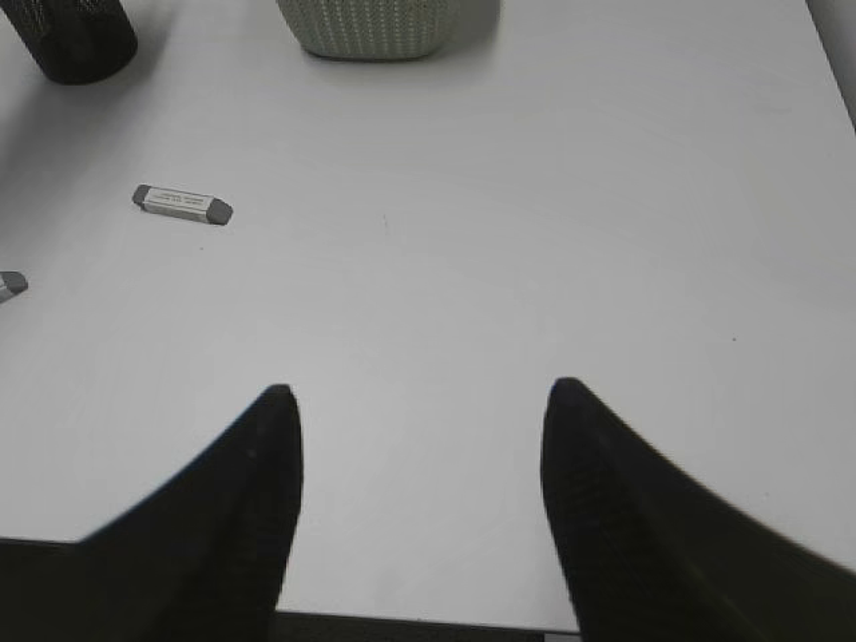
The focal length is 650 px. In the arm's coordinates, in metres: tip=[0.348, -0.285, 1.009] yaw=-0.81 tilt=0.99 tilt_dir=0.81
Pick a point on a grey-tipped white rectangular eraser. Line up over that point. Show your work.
Grey-tipped white rectangular eraser: at (201, 207)
Going straight down, the gripper lands at: (455, 607)
Offset right in the picture ~ -0.159 m
Offset up in the picture ~ 0.244 m
Picture right, in the arm's axes = (cos(yaw), sin(yaw)) = (cos(-0.81), sin(-0.81)) = (0.689, -0.724)
Picture up, in the arm's axes = (-sin(yaw), cos(yaw)) = (0.724, 0.689)
Move = offset right * picture right + offset up * picture up = -0.159 * (0.689, -0.724) + 0.244 * (0.724, 0.689) = (0.067, 0.283) m
Goal = tip + move = (0.348, -0.285) + (0.067, 0.283) = (0.415, -0.002) m
Distance to move = sqrt(0.067**2 + 0.283**2) = 0.291 m
Already lined up (within 0.02 m)? 0.291 >= 0.02, so no
